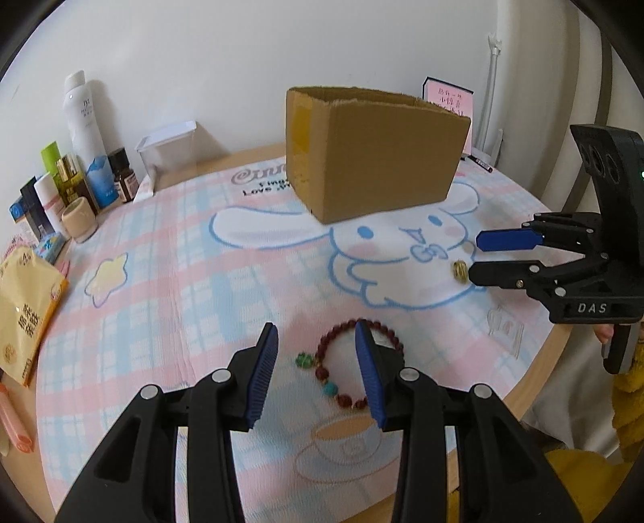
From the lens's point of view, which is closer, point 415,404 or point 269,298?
point 415,404

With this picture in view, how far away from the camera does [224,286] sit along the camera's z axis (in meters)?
0.181

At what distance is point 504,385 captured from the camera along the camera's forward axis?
12.5 centimetres

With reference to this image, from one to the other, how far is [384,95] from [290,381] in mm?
312

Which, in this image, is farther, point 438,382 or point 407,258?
point 407,258

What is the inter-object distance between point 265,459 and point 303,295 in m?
0.115

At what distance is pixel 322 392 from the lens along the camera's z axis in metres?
0.130

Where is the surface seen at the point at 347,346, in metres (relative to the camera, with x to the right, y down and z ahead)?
(0.018, 0.048, 0.152)

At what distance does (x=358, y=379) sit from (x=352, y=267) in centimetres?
9.2

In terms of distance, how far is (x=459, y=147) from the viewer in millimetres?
220

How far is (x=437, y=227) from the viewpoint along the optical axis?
0.244 m

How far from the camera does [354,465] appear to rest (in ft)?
0.330

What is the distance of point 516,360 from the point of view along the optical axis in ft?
0.447

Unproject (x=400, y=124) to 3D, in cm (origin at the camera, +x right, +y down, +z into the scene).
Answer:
(7.0, -12.4, 17.6)

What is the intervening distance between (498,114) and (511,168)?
191 mm

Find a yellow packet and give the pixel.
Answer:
[24, 305]

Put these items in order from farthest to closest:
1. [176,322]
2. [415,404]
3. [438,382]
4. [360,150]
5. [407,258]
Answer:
[407,258], [360,150], [176,322], [438,382], [415,404]

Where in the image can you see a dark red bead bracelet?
(342, 362)

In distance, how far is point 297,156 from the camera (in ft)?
0.747
